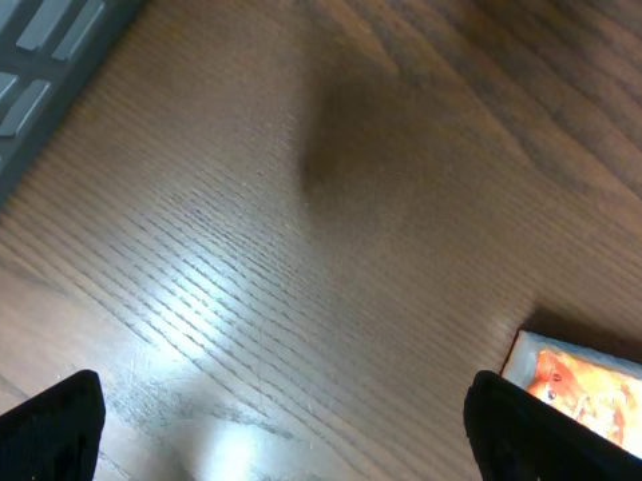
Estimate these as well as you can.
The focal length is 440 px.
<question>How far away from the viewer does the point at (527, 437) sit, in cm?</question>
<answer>7.7 centimetres</answer>
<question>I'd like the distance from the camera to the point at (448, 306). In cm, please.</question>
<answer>22.5 centimetres</answer>
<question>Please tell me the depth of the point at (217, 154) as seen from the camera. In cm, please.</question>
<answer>20.7 centimetres</answer>
